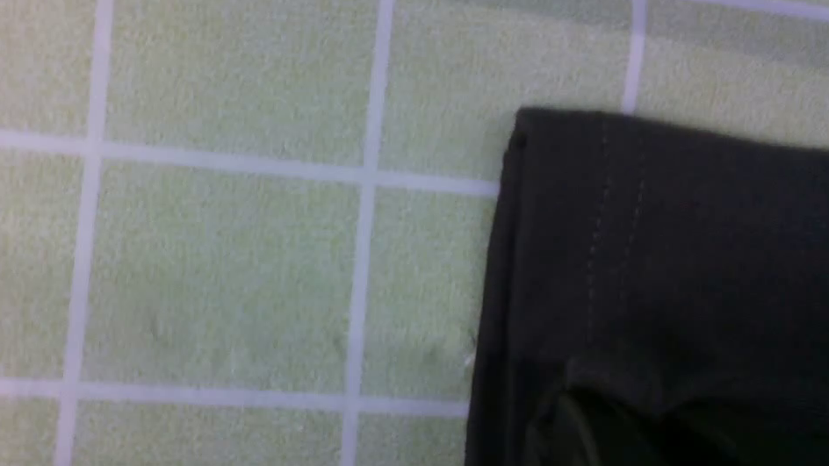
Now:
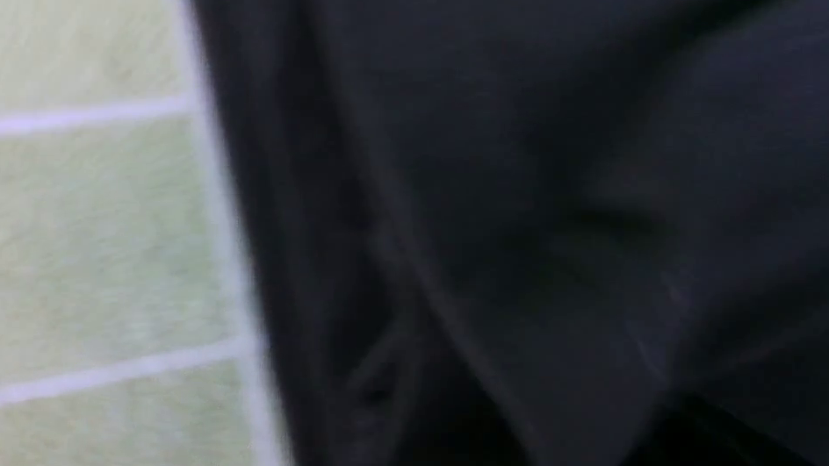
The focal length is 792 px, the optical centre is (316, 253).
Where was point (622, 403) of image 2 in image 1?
on the gripper
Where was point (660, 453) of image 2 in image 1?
on the gripper
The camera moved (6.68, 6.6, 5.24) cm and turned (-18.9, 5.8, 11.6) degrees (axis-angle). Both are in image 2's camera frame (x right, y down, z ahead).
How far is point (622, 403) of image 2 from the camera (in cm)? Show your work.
In image 1: it moves with the camera, so can't triangulate
Depth by eye ≈ 10.8 cm
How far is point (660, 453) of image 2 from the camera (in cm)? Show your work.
In image 1: it moves with the camera, so can't triangulate
Depth by eye ≈ 10.0 cm
